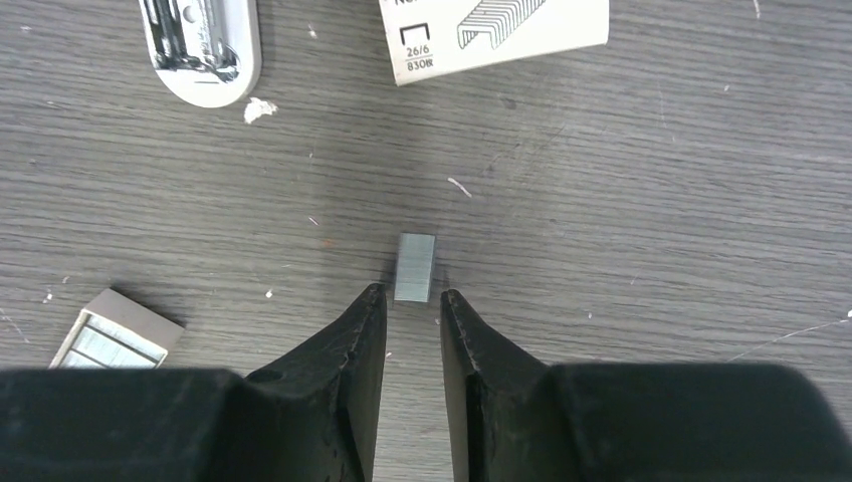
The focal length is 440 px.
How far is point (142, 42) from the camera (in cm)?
11.9
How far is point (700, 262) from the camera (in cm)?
15.1
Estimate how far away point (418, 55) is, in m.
0.106
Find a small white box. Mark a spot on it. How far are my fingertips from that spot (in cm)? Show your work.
Where the fingertips would meet: pixel (411, 299), depth ≈ 14.9 cm
Small white box: pixel (451, 35), depth ≈ 10.4 cm
Forward = object depth − fingertip depth = 10.4 − 14.9 = -4.5 cm
Right of the fingertips ≈ 1.0 cm
Down from the fingertips ≈ -6.9 cm
Total distance = √(forward² + right² + down²) = √((-4.5)² + 1.0² + (-6.9)²) = 8.3 cm
